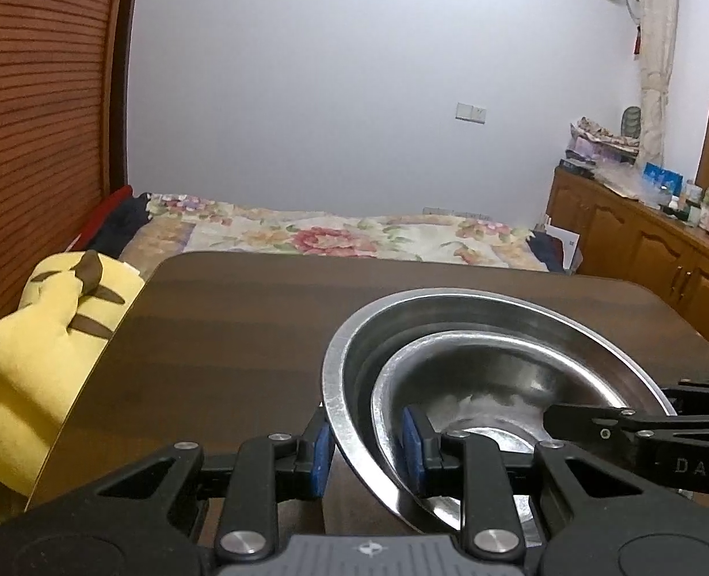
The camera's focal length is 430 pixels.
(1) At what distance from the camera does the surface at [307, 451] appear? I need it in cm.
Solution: 10.5 centimeters.
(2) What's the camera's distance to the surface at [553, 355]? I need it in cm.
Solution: 20.8 centimeters.
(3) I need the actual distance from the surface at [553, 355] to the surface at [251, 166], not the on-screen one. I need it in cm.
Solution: 217.6 centimeters.
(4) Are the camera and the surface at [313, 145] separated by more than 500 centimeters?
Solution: No.
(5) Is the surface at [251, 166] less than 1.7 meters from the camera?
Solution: No.
